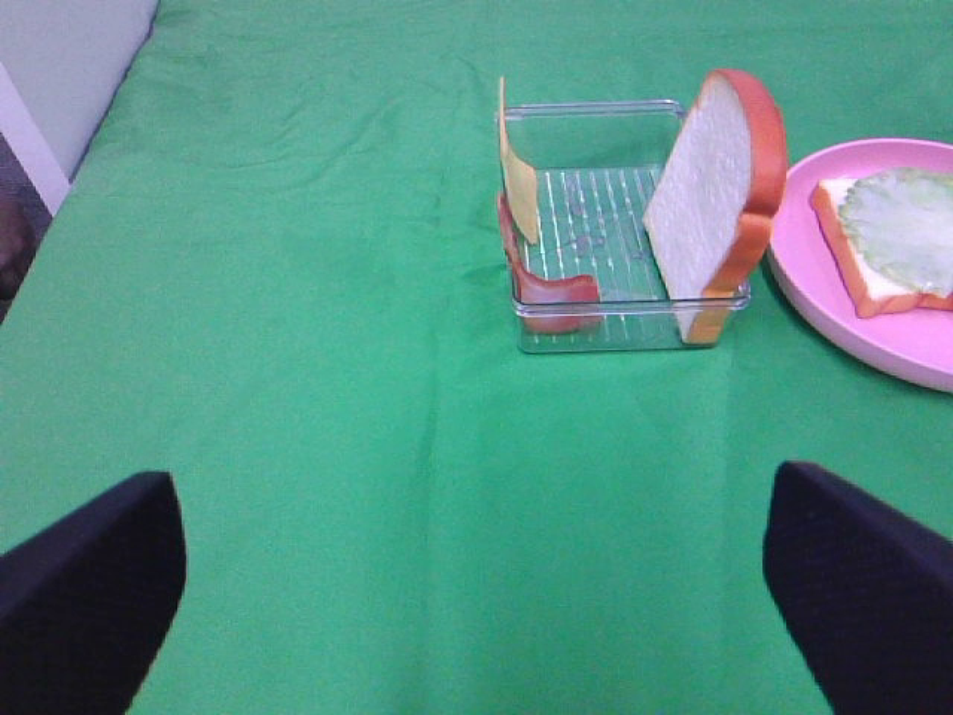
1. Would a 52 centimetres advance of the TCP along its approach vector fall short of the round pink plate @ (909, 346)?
no
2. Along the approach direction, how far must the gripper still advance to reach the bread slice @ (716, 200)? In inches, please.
~11.6 inches
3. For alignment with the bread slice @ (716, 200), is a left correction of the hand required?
no
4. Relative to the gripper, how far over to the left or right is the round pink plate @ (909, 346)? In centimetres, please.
right 26.3 centimetres
